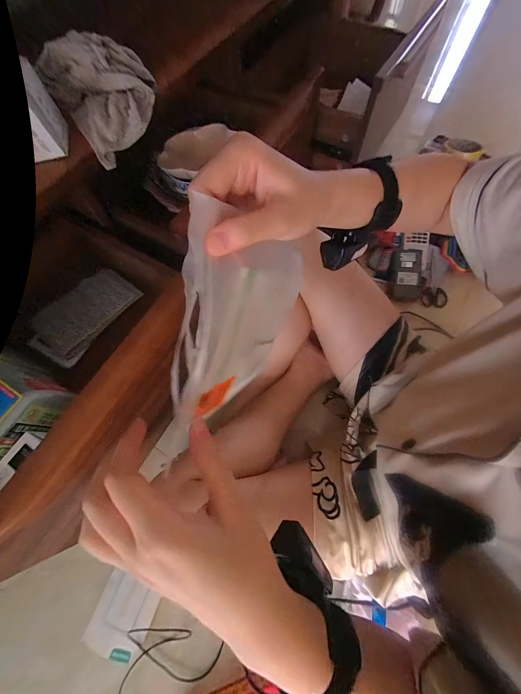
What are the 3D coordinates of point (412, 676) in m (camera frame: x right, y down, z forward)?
(0.113, 0.246, 0.192)

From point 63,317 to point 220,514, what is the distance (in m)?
0.53

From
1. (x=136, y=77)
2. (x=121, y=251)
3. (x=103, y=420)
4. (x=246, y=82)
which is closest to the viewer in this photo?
(x=103, y=420)

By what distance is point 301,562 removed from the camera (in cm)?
21.0

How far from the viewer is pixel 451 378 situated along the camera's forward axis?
0.870 feet

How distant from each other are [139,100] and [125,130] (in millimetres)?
49

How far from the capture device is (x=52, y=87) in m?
0.35

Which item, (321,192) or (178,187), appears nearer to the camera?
(321,192)

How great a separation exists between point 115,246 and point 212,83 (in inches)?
16.90

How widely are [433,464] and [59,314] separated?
0.64 metres

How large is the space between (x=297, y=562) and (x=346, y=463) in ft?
0.78

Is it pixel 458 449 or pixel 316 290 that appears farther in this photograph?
pixel 316 290

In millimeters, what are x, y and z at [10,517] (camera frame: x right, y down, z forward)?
(-251, 171, 258)

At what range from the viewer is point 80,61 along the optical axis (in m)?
0.33

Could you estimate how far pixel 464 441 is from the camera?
0.698 feet

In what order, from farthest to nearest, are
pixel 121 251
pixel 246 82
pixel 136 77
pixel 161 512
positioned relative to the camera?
pixel 246 82, pixel 121 251, pixel 136 77, pixel 161 512

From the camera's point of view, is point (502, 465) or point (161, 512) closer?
point (161, 512)

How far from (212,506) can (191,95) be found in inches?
32.23

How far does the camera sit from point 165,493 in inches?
6.05

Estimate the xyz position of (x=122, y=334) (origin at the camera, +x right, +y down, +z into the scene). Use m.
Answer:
(-0.288, -0.027, 0.538)

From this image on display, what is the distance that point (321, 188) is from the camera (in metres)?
0.20

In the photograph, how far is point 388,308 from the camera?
47.7 centimetres

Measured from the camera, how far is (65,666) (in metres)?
0.43
